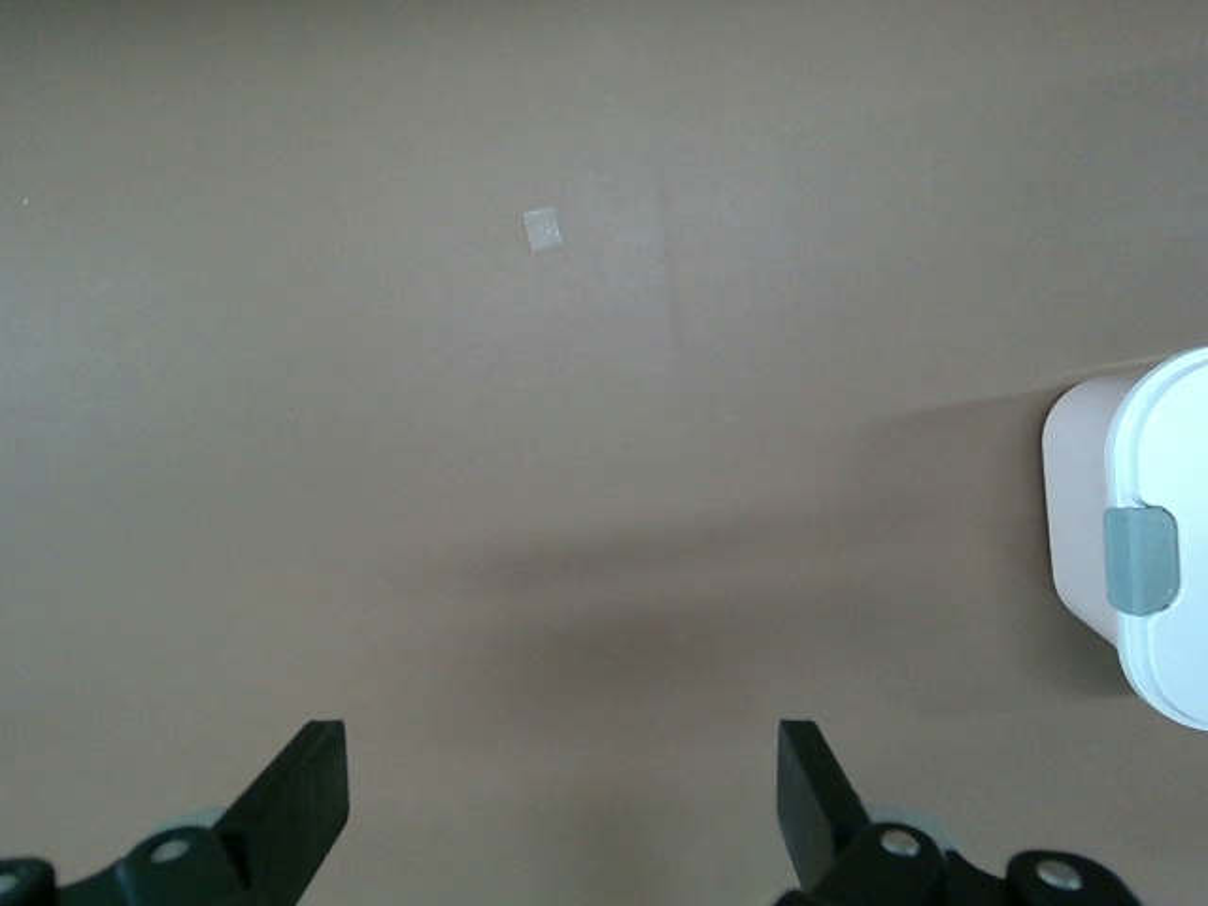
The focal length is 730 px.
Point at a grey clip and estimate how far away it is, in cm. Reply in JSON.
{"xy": [1139, 533], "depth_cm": 42.7}
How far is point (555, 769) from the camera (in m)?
0.641
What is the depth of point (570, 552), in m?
0.610
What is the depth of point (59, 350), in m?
0.602
